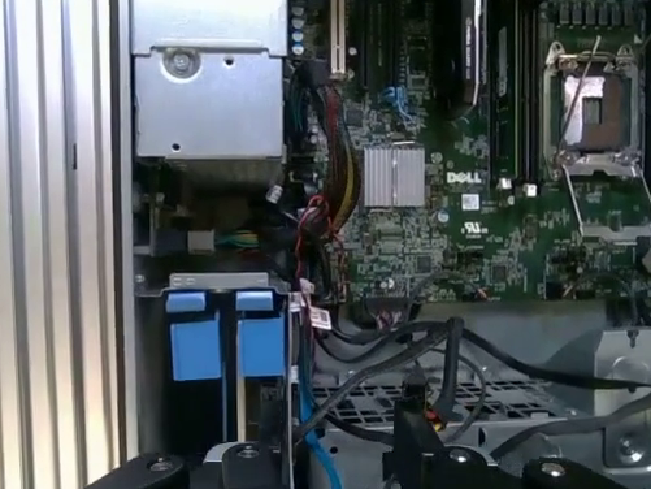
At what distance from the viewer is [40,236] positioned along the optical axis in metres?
0.367

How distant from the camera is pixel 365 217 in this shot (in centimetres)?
37.7

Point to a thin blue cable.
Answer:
(335, 484)

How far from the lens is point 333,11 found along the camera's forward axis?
36.2 centimetres

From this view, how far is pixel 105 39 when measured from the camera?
377 mm

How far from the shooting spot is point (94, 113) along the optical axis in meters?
0.376

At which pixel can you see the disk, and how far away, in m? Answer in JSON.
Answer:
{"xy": [263, 340], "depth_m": 0.232}

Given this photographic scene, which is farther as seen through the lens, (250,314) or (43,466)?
(43,466)

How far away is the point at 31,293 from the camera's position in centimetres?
36.5

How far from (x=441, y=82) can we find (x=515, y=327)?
0.195m

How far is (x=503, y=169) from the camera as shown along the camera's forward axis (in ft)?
1.232

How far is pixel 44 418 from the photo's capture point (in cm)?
36.5

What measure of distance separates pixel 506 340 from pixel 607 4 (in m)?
0.265

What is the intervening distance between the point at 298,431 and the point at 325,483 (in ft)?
0.136

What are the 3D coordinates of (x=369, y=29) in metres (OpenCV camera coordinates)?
(0.031, -0.154, 0.375)

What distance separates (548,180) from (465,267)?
9.2cm

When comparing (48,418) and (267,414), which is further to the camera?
(48,418)

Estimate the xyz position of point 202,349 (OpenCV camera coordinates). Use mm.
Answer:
(-56, 47, 228)

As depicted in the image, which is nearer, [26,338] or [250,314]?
[250,314]
